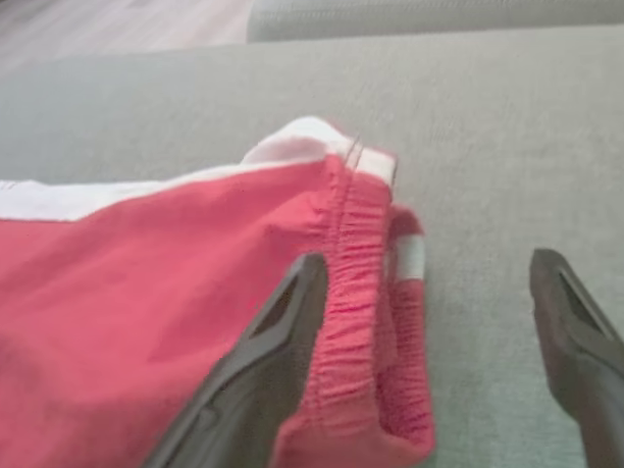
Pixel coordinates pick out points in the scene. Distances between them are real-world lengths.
The straight-line distance between the point at (x=239, y=411) and the point at (x=324, y=395) is 66 mm.
Of the two, the point at (x=324, y=395) and the point at (x=387, y=17), the one nearest the camera is the point at (x=324, y=395).
From where the picture was taken, the point at (x=159, y=16) is about 1724 mm away.
Relative to the camera, the point at (x=425, y=192) sits at a depth of 248 mm.
The distance from the camera to the point at (x=286, y=225) is 168 mm.
The range from the camera to the point at (x=239, y=411) is 75 mm.
The estimated depth of the point at (x=613, y=209) from the camera is 205 mm.
